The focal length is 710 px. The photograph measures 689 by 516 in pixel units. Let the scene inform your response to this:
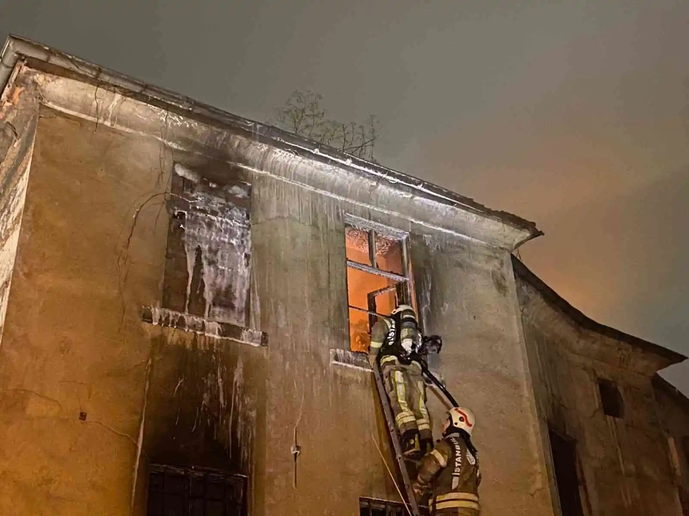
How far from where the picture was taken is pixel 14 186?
717 centimetres

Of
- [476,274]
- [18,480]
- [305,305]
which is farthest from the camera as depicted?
[476,274]

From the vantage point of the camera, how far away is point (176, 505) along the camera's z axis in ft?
20.6

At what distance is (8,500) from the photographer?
549 cm

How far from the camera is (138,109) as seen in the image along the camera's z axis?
25.3ft

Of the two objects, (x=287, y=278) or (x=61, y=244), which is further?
(x=287, y=278)

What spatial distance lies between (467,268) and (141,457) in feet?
17.5

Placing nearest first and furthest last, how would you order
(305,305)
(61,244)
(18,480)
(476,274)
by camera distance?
(18,480) < (61,244) < (305,305) < (476,274)

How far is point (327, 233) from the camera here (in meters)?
8.71

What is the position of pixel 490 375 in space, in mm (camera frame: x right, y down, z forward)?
(1869, 1504, 9133)

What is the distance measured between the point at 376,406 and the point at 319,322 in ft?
3.73

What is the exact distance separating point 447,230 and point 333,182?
1.94 meters

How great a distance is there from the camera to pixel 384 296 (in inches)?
384

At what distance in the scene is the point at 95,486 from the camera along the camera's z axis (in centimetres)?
588

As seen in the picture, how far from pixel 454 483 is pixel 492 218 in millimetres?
4291

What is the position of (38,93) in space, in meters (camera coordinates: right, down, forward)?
(-3.09, -1.66, 7.20)

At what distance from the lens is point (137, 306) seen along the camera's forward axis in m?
6.82

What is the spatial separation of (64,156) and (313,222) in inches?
115

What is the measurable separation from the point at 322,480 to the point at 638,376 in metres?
10.3

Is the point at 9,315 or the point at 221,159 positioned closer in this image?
the point at 9,315

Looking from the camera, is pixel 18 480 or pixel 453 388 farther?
pixel 453 388

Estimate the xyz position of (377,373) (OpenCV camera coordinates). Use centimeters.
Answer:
(38, 131, 804)

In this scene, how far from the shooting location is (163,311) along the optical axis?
22.8 feet
